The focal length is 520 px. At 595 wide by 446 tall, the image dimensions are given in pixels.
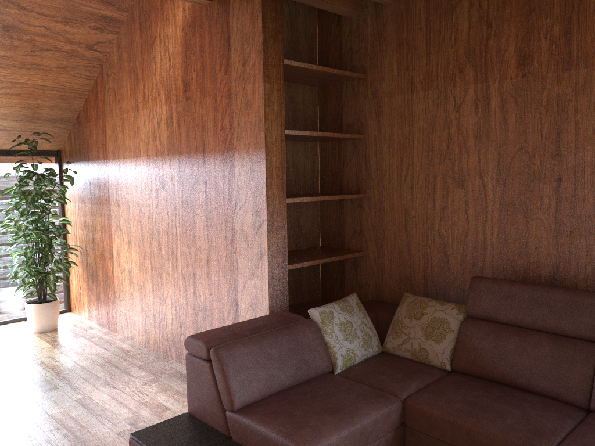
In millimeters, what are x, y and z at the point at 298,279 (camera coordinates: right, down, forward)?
(-48, 371, 3556)

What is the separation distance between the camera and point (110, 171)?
4115 mm

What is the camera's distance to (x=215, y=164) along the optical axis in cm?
307

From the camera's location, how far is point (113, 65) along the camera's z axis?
3927 mm

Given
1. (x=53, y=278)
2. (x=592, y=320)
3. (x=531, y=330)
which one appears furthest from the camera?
(x=53, y=278)

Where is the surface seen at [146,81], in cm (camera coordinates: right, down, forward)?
(-111, -101, 359)

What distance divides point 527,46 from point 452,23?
1.49ft

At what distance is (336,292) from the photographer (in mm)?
3611

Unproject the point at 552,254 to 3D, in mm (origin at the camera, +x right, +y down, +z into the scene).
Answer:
(1216, 142, 2543)

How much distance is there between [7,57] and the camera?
363cm

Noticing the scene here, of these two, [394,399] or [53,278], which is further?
[53,278]

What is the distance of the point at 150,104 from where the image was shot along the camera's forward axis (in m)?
3.58

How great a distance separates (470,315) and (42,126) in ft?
12.6

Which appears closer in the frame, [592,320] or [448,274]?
[592,320]

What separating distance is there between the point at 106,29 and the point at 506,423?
141 inches

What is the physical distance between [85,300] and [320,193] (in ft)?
8.53

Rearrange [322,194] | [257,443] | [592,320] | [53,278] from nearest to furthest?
[257,443] < [592,320] < [322,194] < [53,278]

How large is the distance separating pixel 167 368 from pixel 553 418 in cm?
241

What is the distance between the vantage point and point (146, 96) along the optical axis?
142 inches

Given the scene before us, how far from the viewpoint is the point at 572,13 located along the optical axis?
239cm

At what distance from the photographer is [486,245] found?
110 inches

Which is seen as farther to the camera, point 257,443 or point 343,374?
point 343,374

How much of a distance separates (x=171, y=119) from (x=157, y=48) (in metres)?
0.50
